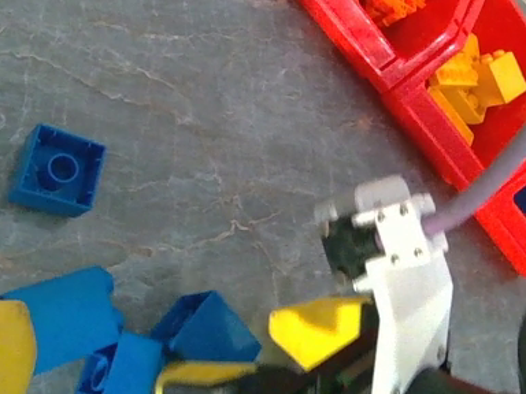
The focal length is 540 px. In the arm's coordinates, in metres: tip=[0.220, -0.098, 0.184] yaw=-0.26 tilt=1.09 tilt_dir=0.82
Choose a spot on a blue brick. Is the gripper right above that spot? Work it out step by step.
Blue brick: at (56, 174)
Going straight down, the gripper lands at: (4, 359)
Offset right in the picture ≈ 0.002 m
Offset up in the picture ≈ 0.076 m
Picture right, in the arm's axes = (cos(yaw), sin(yaw)) = (cos(-0.26), sin(-0.26)) = (0.966, -0.257)
Picture up, in the arm's axes = (-sin(yaw), cos(yaw)) = (0.257, 0.966)
Move = offset right × picture right + offset up × picture up = 0.002 × (0.966, -0.257) + 0.076 × (0.257, 0.966) = (0.021, 0.073) m
Target = tip + move = (0.220, -0.098) + (0.021, 0.073) = (0.241, -0.025) m
Distance to move = √(0.021² + 0.073²) = 0.076 m
Lined up (within 0.02 m)? 0.076 ≥ 0.02, so no
